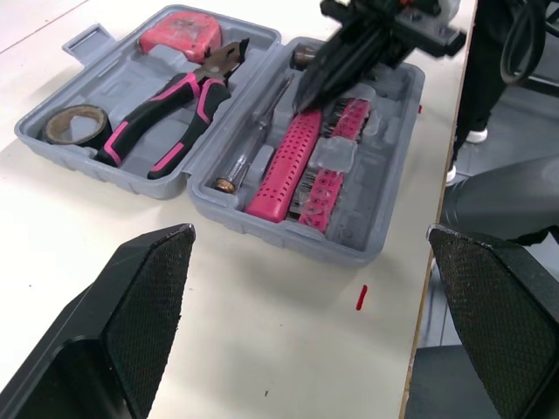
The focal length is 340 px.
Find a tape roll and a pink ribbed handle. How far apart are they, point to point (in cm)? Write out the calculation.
Tape roll: at (61, 130), depth ≈ 23.5 cm
Pink ribbed handle: at (268, 205), depth ≈ 20.1 cm
Difference in the image plane ≈ 15.4 cm
Depth difference = 23.5 − 20.1 = 3.4 cm
Total distance = √(difference in the image plane² + depth difference²) = √(15.4² + 3.4²) = 15.8 cm
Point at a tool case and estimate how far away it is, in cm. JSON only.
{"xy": [119, 78], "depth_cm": 27.4}
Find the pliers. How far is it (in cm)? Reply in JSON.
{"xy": [204, 83], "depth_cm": 26.2}
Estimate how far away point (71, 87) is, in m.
0.251
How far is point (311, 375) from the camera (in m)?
0.170
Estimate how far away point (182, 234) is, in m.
0.091
